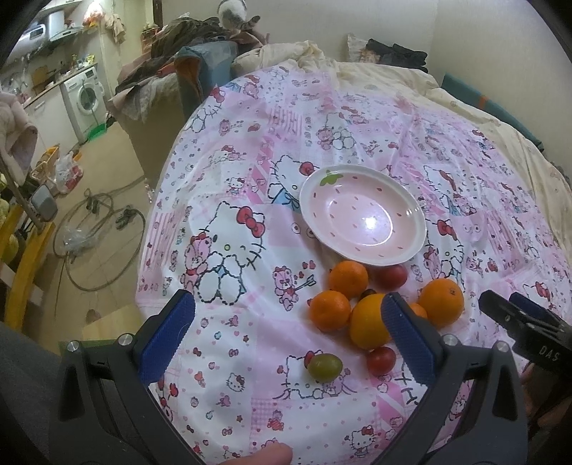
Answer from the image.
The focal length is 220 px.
The empty pink strawberry-pattern plate at <363, 215> is at a depth of 330 mm.
The range from the camera to the point at <335, 326> is 203 mm.
In camera coordinates, the point at <288, 99> has a depth of 531 mm.
